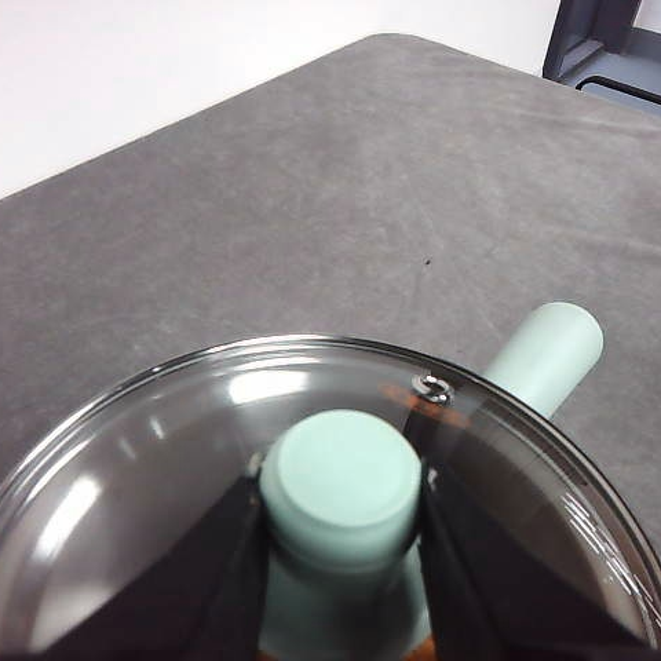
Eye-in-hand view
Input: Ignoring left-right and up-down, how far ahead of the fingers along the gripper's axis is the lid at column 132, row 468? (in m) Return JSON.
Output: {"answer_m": 0.044}
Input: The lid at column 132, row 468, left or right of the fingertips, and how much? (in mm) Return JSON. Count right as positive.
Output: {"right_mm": -59}
